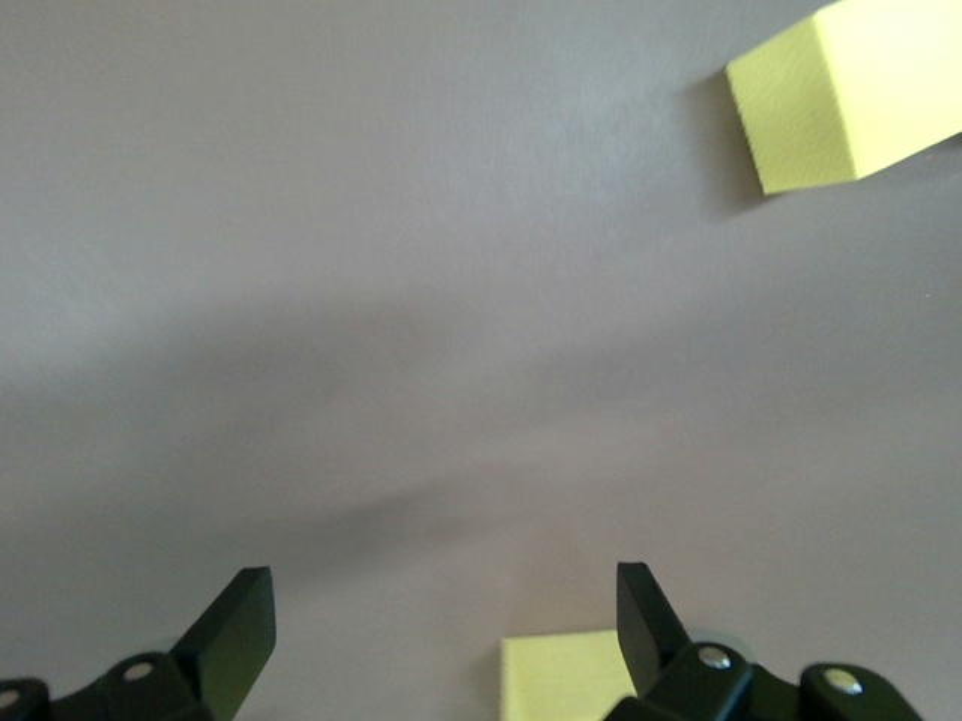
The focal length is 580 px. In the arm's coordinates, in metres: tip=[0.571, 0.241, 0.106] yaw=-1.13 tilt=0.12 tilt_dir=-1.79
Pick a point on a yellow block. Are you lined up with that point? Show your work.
Yellow block: at (850, 90)
Going straight down, the gripper lands at: (436, 447)
Error right in the image: about 0.150 m
Error up in the image: about 0.144 m
Image right, in the arm's axes = (cos(yaw), sin(yaw)) = (cos(-1.13), sin(-1.13)) = (0.427, -0.904)
Image up, in the arm's axes = (-sin(yaw), cos(yaw)) = (0.904, 0.427)
Move = error right * image right + error up * image up = 0.150 * (0.427, -0.904) + 0.144 * (0.904, 0.427) = (0.194, -0.074) m
Target = tip + move = (0.571, 0.241) + (0.194, -0.074) = (0.765, 0.167) m
Length of the move = sqrt(0.194^2 + (-0.074)^2) = 0.208 m
Lined up (within 0.02 m)? 0.208 >= 0.02, so no
